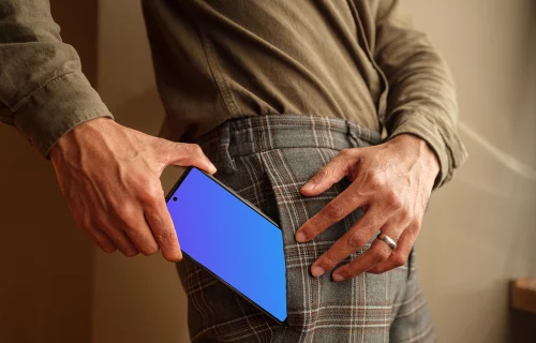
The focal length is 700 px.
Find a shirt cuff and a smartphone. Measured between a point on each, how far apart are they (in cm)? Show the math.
Shirt cuff: pixel (58, 109), depth ≈ 56.8 cm
Smartphone: pixel (231, 240), depth ≈ 61.2 cm
Difference across the image ≈ 17.8 cm
Depth difference = 61.2 - 56.8 = 4.4 cm
Distance = √(difference across the image² + depth difference²) = √(17.8² + 4.4²) = 18.3 cm
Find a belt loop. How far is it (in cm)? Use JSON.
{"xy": [225, 149], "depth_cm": 66.3}
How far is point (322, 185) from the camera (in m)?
0.637
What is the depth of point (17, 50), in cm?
57.4
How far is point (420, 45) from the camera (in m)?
0.811
